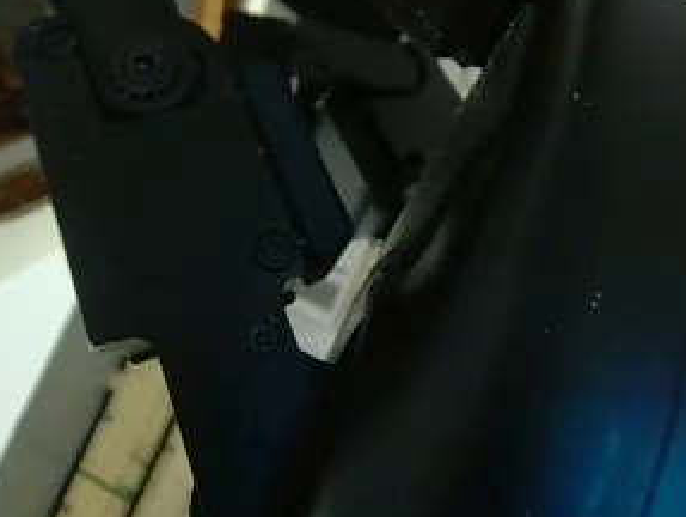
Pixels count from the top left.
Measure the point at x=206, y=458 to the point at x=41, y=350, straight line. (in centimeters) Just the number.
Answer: 53.7
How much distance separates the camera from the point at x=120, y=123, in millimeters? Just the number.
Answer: 75
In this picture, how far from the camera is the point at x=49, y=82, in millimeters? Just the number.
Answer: 76
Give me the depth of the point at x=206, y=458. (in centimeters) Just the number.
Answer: 7.2
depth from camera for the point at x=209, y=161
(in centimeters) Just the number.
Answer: 7.5
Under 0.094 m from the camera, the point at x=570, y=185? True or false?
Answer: true
